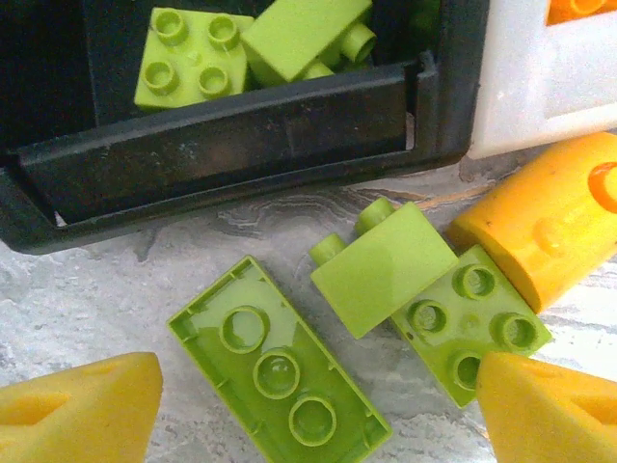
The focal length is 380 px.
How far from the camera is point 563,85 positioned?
0.09 meters

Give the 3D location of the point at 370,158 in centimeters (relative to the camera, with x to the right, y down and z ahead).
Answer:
(1.4, -1.8, 9.4)

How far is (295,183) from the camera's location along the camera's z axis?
98mm

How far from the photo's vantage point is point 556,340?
11.6 cm

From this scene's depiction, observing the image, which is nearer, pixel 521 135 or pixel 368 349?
pixel 521 135

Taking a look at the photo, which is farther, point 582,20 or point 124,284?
point 124,284

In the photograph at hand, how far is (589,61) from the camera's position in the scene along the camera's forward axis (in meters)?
0.09

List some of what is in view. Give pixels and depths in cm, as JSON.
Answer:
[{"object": "rounded orange-yellow plastic brick", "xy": [550, 231], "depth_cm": 9.2}, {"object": "black plastic bin", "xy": [242, 146], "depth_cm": 9.0}, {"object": "grey marbled table", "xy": [88, 280], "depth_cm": 12.5}]

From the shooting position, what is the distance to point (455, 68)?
8.0 cm

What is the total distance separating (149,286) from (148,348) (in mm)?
20

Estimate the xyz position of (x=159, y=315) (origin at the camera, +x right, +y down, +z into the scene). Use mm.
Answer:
(-50, 27, 123)

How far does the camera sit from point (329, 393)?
4.22 inches

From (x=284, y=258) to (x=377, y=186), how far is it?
0.127ft

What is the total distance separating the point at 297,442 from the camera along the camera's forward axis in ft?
0.35

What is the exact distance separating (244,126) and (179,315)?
58mm

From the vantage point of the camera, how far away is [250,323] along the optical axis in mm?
112
